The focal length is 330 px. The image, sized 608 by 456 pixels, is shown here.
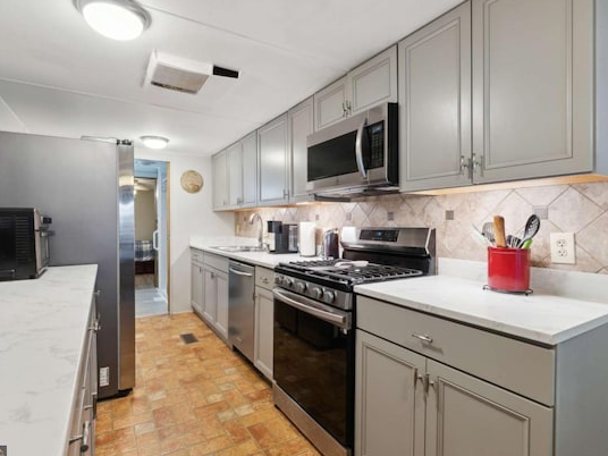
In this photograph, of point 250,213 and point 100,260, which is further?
point 250,213

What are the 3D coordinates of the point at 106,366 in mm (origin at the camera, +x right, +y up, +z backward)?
(-1354, -949, -2218)

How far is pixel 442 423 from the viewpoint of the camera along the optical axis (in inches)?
46.3

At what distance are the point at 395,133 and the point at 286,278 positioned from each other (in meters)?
1.03

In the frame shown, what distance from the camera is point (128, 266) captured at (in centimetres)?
235

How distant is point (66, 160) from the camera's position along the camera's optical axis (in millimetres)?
2124

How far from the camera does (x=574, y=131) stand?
1.12 metres

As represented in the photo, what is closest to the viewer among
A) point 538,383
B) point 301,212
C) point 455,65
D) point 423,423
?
point 538,383

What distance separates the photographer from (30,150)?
202cm

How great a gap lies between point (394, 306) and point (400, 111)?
3.30 feet

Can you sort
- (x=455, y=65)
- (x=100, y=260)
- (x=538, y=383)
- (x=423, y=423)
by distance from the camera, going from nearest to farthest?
1. (x=538, y=383)
2. (x=423, y=423)
3. (x=455, y=65)
4. (x=100, y=260)

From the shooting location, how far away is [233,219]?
4837mm

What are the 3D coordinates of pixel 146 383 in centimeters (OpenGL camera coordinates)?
(-118, -116, -243)

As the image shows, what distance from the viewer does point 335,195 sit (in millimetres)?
2396

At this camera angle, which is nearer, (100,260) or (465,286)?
(465,286)

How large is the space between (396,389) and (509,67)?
4.41 feet

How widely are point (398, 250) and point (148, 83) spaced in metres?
1.99

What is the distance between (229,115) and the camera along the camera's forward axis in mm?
2899

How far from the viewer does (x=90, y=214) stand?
7.22 feet

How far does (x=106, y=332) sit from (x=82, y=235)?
687 millimetres

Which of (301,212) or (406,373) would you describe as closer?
(406,373)

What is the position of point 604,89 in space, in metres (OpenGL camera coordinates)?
(1.02, 0.47, -1.14)

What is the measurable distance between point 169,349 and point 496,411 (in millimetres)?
2825
